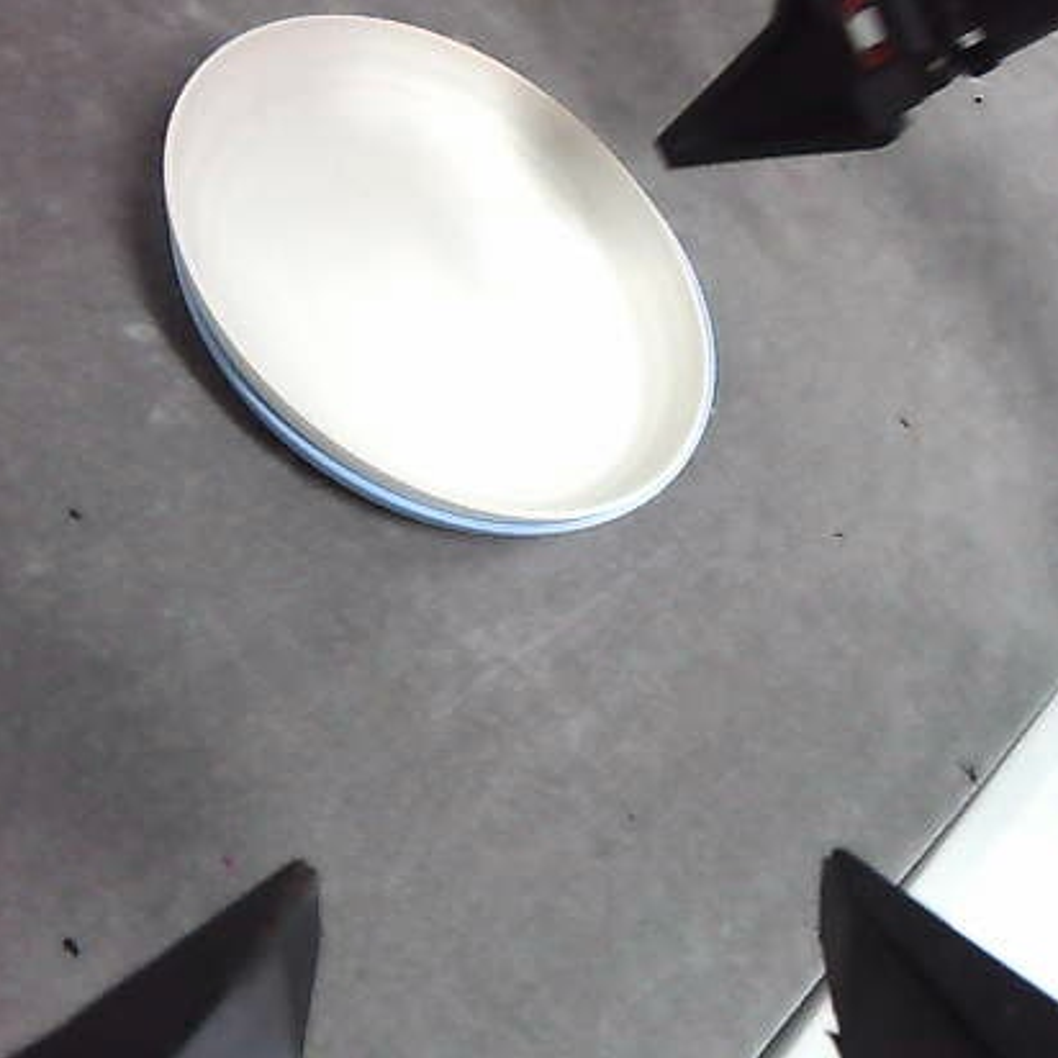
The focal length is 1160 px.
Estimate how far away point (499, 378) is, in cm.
42.9
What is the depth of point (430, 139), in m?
0.456
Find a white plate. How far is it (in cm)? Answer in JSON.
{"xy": [427, 263], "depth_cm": 43.6}
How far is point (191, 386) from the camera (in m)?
0.374
